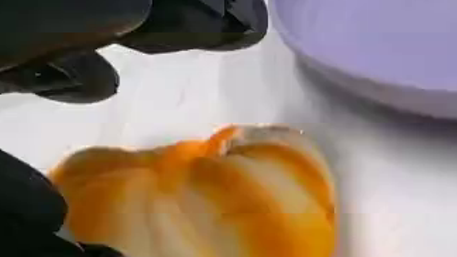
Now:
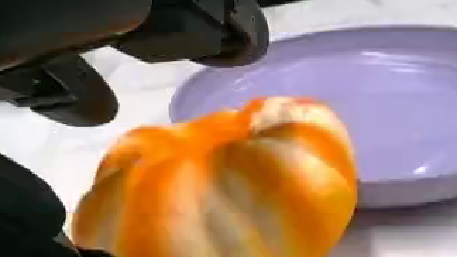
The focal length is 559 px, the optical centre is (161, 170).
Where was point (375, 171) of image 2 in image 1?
out of view
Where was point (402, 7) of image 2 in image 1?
out of view
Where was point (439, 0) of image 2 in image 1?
out of view
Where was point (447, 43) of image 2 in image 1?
out of view
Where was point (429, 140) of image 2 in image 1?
out of view
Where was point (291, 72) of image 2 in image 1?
out of view
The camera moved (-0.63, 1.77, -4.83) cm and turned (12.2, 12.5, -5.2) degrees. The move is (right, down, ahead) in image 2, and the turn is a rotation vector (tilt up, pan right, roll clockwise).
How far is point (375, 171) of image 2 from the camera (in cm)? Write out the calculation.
Same point in image 1: out of view, so can't triangulate
Estimated depth: about 26.3 cm
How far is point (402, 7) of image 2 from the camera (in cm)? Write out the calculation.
Same point in image 1: out of view, so can't triangulate
Estimated depth: about 48.4 cm
